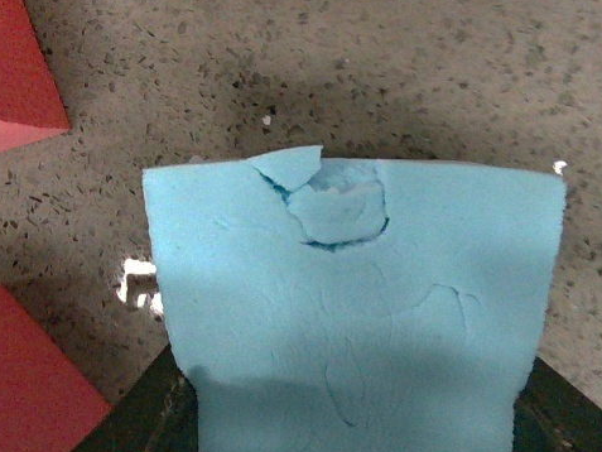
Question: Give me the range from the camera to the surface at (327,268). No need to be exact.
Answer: Its depth is about 7 centimetres.

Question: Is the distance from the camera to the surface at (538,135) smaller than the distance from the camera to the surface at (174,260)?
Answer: No

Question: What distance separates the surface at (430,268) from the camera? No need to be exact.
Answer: Roughly 7 centimetres from the viewpoint.

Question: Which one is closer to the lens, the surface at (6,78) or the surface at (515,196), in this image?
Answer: The surface at (515,196), I think.

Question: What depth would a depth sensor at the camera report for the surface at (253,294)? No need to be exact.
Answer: Roughly 7 centimetres from the viewpoint.

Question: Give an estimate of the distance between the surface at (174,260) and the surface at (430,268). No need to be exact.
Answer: roughly 4 centimetres

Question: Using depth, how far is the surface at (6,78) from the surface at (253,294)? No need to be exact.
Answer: ~8 centimetres

